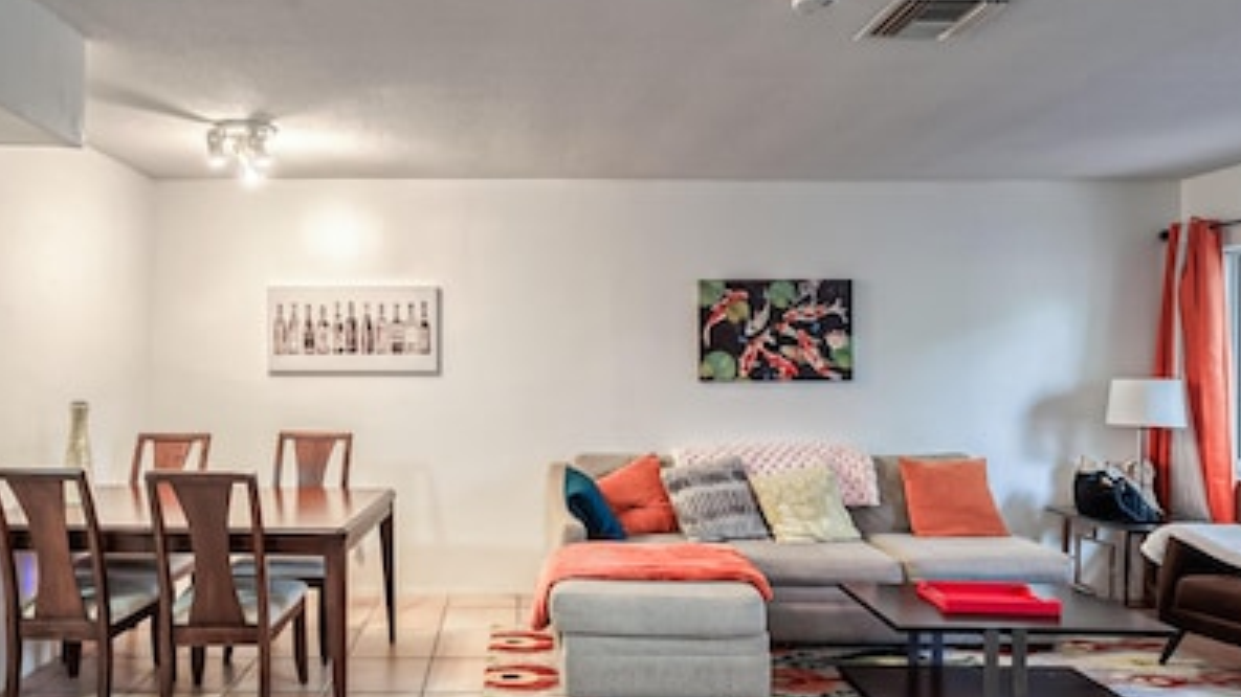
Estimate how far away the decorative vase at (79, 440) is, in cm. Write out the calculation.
Endpoints: (76, 399), (79, 471)
True size ≈ 30.3 cm
Size in pixels = √((79 - 76)² + (471 - 399)²) = 72 px
Focal length ≈ 1000 px
Depth = focal length × true size / size in pixels = 1000 × 30.3 / 72 = 420.8 cm
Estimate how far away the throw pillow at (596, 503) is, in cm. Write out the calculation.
Endpoints: (566, 465), (612, 540)
True size ≈ 41.8 cm
Size in pixels = √((612 - 566)² + (540 - 465)²) = 88 px
Depth = focal length × true size / size in pixels = 1000 × 41.8 / 88 = 475.0 cm
